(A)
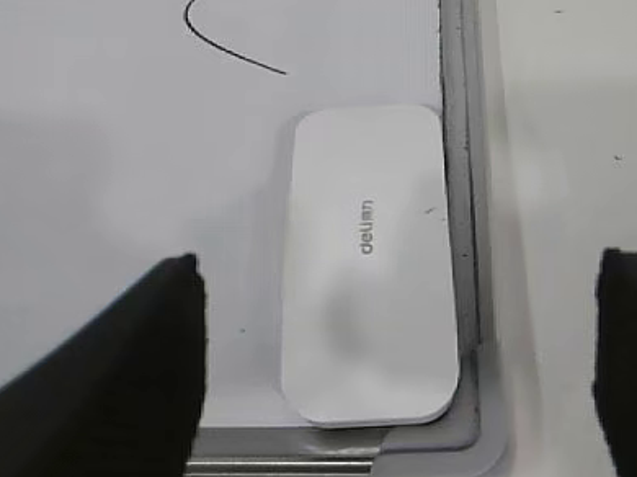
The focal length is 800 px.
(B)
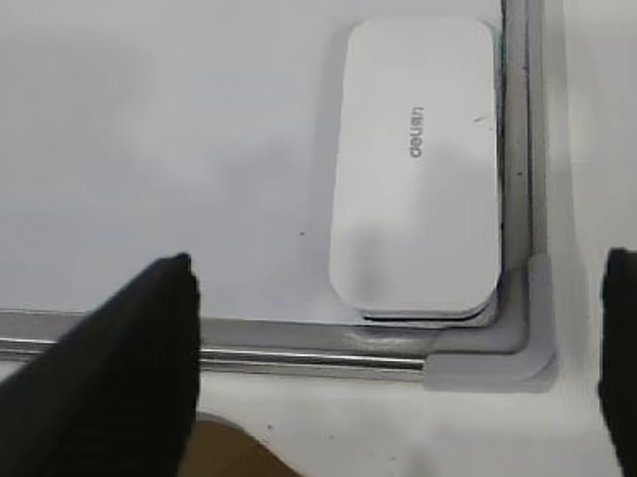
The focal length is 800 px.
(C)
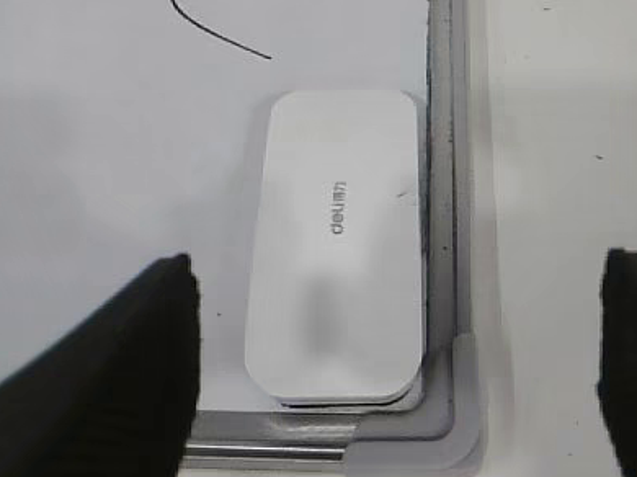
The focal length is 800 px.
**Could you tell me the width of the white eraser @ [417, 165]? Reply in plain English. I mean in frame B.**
The estimated width of the white eraser @ [417, 165] is 5.8 cm.

